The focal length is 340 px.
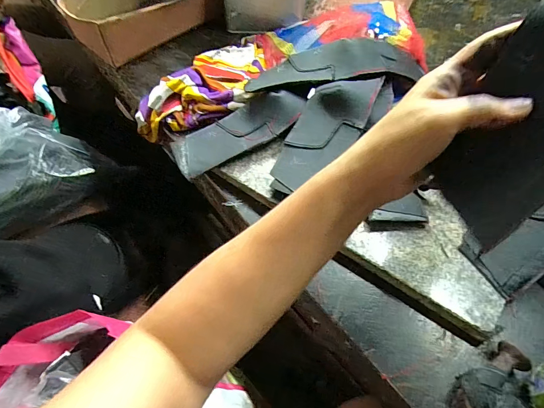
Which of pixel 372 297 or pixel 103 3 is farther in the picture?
pixel 103 3

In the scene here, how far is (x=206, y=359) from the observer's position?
25.7 cm

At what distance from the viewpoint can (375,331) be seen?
1.149 feet

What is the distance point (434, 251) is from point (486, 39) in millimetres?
226

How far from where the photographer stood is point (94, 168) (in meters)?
0.747

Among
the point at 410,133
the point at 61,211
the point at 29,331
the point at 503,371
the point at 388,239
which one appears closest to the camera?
the point at 410,133

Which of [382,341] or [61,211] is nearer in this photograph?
[382,341]

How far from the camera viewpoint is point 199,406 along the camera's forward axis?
0.271m

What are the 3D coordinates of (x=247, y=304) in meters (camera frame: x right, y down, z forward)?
(-0.019, 0.077, 0.263)

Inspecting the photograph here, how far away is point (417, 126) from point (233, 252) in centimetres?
15.8

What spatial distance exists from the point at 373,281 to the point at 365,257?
0.095 ft

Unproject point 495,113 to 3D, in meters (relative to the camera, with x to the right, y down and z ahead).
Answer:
(0.140, -0.057, 0.214)

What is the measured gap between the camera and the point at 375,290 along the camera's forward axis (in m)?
0.374

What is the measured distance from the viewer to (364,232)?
39.6 centimetres

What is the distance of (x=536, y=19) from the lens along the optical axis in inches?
8.28

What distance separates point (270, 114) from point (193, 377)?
339 mm

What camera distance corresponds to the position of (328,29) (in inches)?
24.12

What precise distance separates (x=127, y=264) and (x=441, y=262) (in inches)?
21.02

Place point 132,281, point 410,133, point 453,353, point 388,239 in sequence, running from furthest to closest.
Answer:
point 132,281 → point 388,239 → point 453,353 → point 410,133

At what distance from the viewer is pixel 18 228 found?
64.8 cm

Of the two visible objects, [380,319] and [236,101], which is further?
[236,101]

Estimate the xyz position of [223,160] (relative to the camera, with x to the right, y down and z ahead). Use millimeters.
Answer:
(-65, -58, 456)

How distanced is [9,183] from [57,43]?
0.706 m
